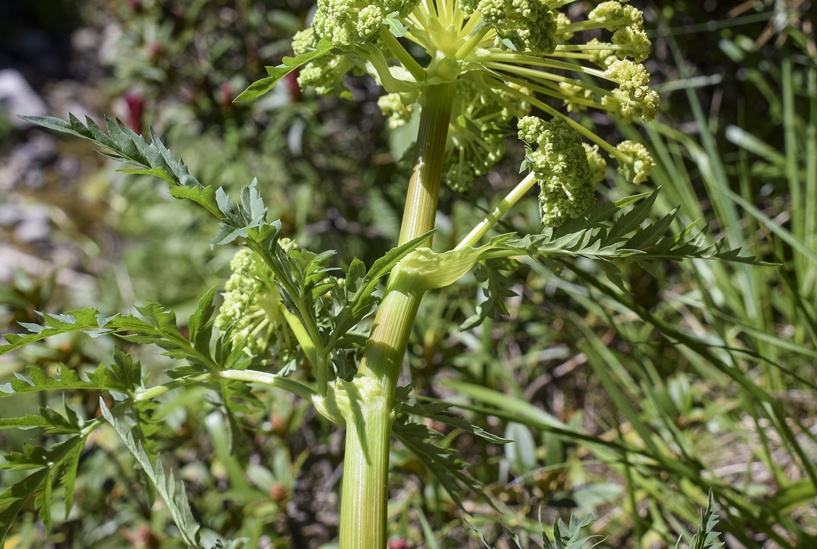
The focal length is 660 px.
Query: Quick one: depth of the serrated leaf seen at 125,146? A rough figure will do.
Result: 10 inches
Query: Quick one: depth of the sunlit stem seen at 426,163? A rough figure will do.
Result: 11 inches
Query: Quick one: depth of the point at 528,3? A rough figure will do.
Result: 9 inches
Query: Quick one: depth of the point at 436,74? A rough figure will do.
Result: 10 inches
Query: Quick one: depth of the point at 398,323? A rough figure will do.
Result: 10 inches
